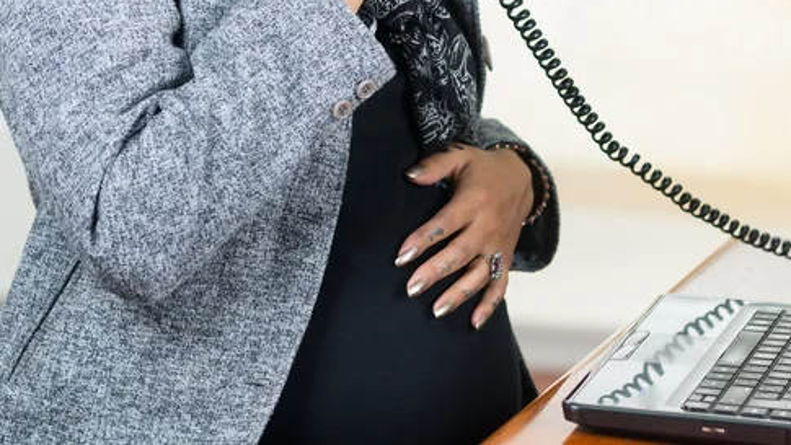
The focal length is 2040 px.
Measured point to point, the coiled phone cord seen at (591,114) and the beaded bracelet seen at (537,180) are 8 centimeters apart.
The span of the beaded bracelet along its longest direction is 6 centimeters.
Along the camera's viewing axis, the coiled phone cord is 185 centimeters out.
